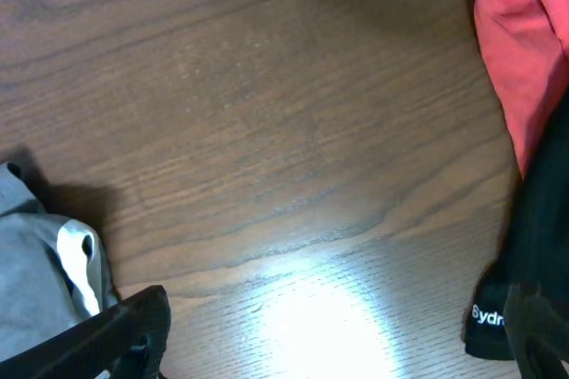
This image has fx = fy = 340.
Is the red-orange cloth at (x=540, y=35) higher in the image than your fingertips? yes
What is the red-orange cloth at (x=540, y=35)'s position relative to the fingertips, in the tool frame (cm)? 13.7 cm right; 7.0 cm up; 17.8 cm forward
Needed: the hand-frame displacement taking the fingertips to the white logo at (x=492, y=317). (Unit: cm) 11.7 cm right; 12.1 cm down; 11.9 cm forward
